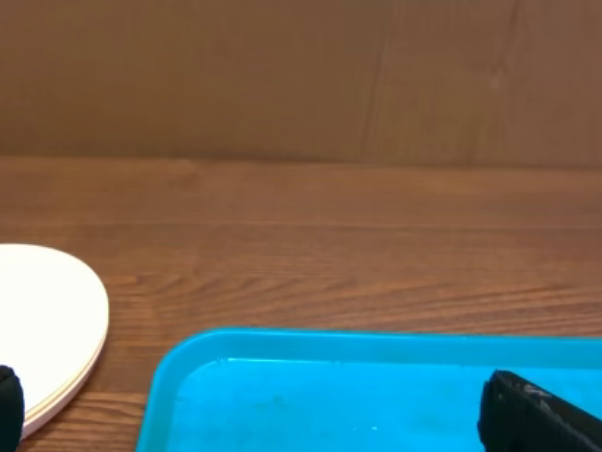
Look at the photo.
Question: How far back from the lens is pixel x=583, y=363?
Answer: 34 cm.

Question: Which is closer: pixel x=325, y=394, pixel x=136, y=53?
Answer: Pixel x=325, y=394.

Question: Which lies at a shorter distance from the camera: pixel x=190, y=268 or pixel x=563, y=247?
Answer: Pixel x=190, y=268.

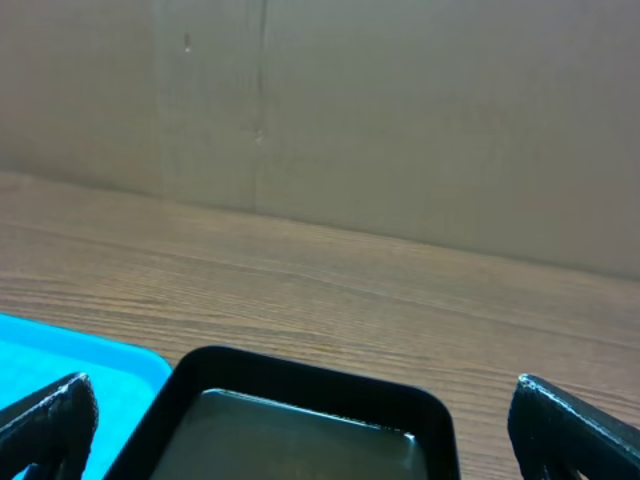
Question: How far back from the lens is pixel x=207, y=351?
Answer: 31 cm.

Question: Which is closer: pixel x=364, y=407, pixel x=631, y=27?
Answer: Pixel x=364, y=407.

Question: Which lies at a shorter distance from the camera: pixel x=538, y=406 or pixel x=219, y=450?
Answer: Pixel x=538, y=406.

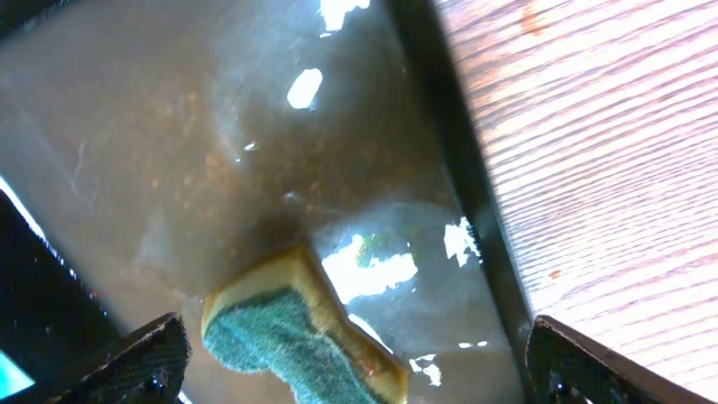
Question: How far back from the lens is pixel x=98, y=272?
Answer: 17 cm.

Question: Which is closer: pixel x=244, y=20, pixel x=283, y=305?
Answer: Pixel x=244, y=20.

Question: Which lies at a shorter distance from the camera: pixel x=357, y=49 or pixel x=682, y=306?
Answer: Pixel x=357, y=49.

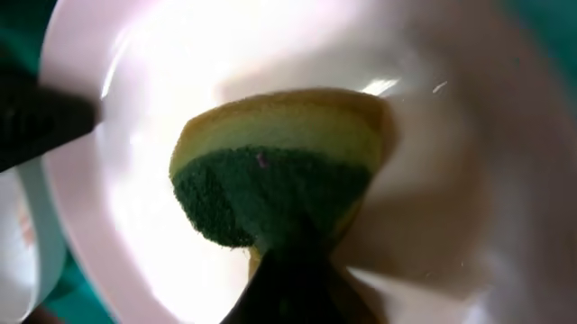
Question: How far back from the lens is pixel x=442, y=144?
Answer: 8 cm.

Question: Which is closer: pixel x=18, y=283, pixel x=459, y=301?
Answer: Pixel x=459, y=301.

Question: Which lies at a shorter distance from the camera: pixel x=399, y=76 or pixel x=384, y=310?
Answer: Pixel x=399, y=76.

